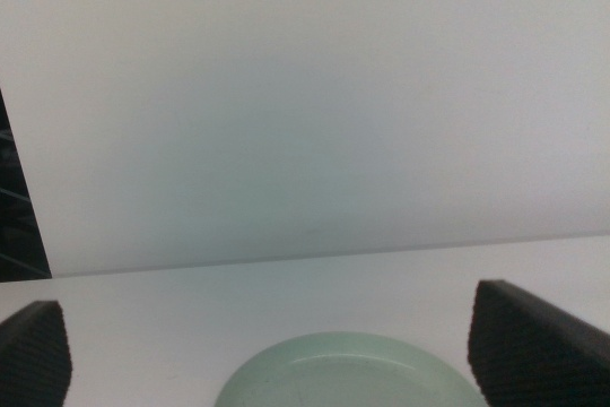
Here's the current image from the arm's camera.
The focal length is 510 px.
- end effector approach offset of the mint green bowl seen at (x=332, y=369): 9.0 inches
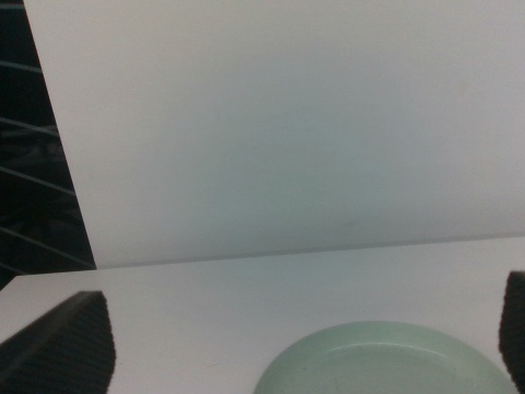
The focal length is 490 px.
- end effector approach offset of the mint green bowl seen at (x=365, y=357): 9.0 inches
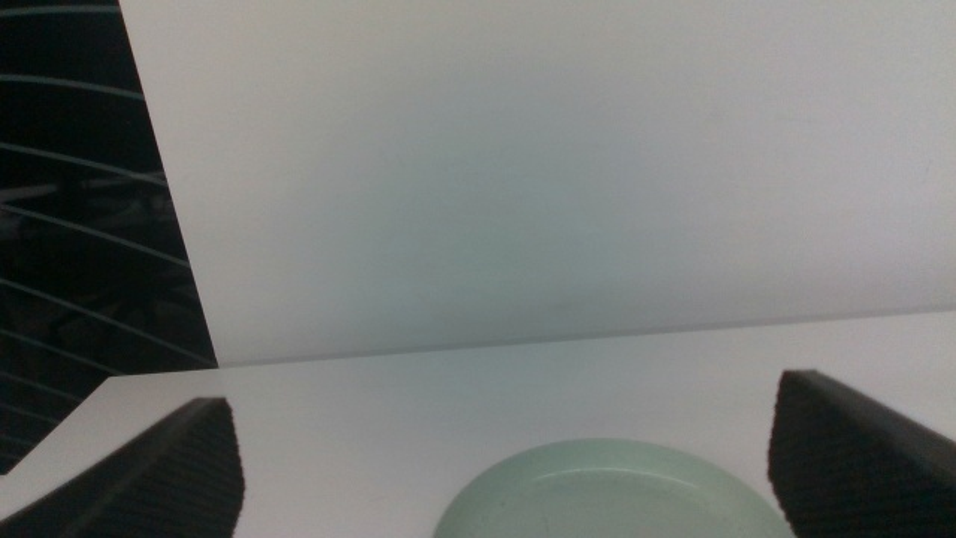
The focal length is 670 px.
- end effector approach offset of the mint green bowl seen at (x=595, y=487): 9.0 inches
